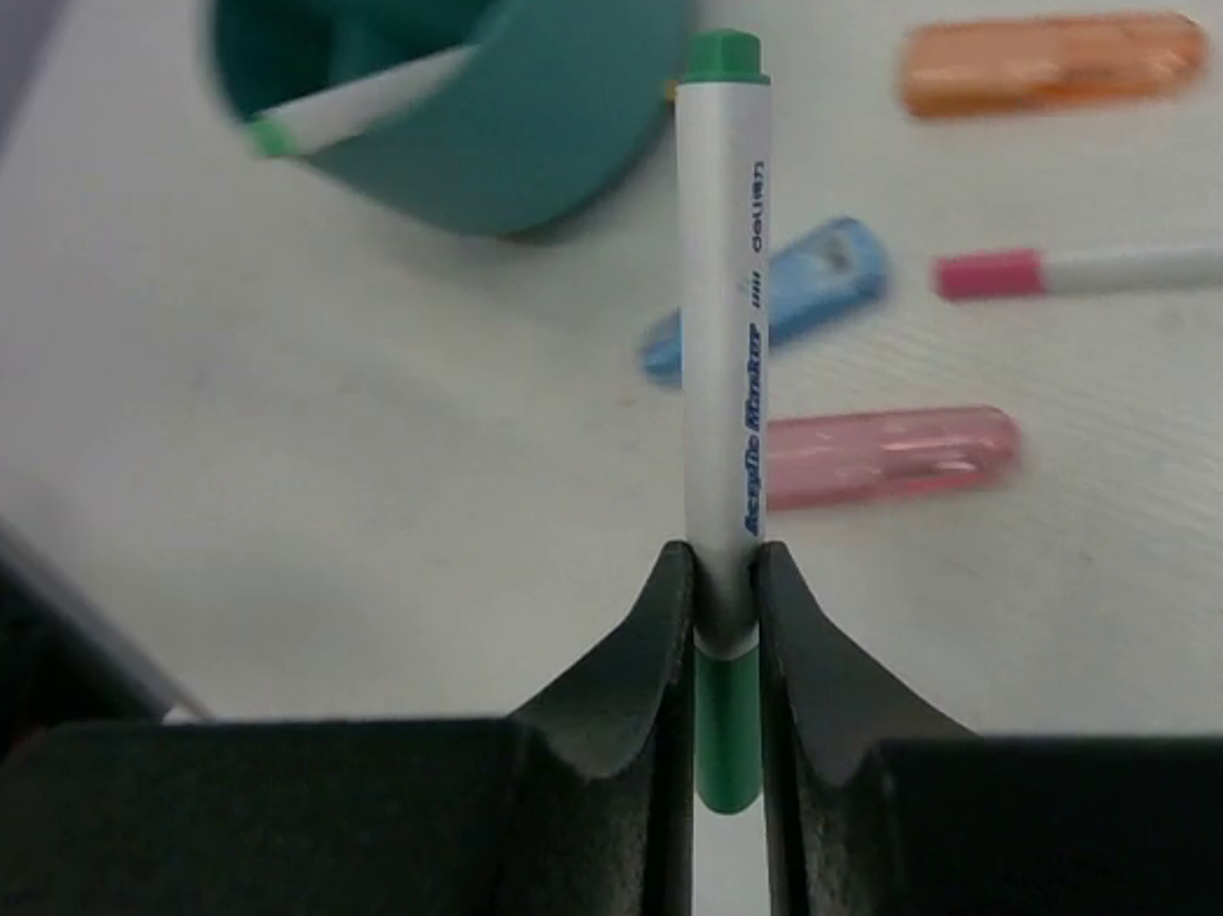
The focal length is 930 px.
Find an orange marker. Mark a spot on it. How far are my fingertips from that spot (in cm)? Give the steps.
Where the fingertips would meet: pixel (731, 542), depth ≈ 14.9 cm
Orange marker: pixel (1062, 59), depth ≈ 26.0 cm
Ahead = object depth - fingertip depth = 26.0 - 14.9 = 11.1 cm
Right of the fingertips ≈ 9.3 cm
Down from the fingertips ≈ -12.3 cm
Distance = √(ahead² + right² + down²) = √(11.1² + 9.3² + (-12.3)²) = 19.0 cm
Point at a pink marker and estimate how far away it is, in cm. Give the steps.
Position in the image: (853, 458)
Edges: (888, 412), (895, 494)
Size in pixels = √((895 - 888)² + (494 - 412)²) = 82 px
Physical size ≈ 2.3 cm
Depth = focal length · physical size / size in pixels = 930 · 2.3 / 82 = 26.1 cm
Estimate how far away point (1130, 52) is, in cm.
25.3
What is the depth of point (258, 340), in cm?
40.7
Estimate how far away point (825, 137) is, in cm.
30.3
